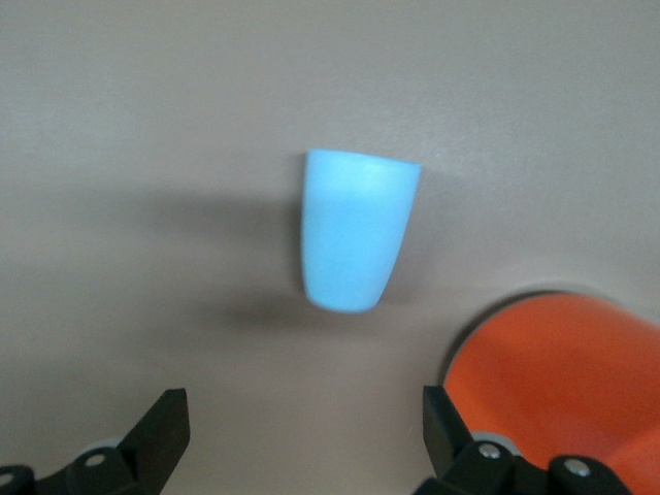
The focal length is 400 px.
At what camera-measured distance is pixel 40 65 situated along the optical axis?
0.949 feet

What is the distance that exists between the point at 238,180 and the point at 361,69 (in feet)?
0.397

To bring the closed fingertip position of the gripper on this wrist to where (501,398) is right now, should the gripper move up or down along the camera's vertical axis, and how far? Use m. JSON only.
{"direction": "down", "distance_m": 0.028}

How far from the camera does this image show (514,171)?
29.5 cm

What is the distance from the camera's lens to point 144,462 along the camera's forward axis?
0.115m

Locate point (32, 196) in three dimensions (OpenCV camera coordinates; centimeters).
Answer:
(-23.2, -4.1, 30.5)

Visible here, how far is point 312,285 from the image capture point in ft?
0.904

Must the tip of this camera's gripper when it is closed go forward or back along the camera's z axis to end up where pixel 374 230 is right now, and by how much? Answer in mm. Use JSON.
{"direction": "forward", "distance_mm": 87}

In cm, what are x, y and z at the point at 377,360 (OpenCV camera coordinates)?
(3.7, 9.0, 32.2)

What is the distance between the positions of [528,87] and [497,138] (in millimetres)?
41

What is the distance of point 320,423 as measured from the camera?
33.2cm

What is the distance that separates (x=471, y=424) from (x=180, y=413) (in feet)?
0.600

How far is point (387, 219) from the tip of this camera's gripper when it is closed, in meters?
0.126

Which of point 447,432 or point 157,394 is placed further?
point 157,394

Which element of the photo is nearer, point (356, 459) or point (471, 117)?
point (471, 117)

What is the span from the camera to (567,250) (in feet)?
0.998

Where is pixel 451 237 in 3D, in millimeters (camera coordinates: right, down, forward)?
(90, -9, 305)

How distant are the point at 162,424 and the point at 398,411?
0.243 meters

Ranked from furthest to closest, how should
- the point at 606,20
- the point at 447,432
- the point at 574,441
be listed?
the point at 606,20 > the point at 574,441 > the point at 447,432

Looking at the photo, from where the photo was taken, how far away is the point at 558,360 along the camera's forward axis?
22.3cm

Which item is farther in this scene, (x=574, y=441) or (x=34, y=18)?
(x=34, y=18)

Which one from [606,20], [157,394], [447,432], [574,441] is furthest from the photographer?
[157,394]

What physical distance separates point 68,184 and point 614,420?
372 mm

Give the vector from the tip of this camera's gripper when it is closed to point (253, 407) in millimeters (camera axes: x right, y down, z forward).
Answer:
(-55, 73, 168)

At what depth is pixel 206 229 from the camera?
1.008ft

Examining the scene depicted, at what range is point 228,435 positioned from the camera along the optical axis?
33.6cm

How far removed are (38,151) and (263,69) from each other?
0.182 meters
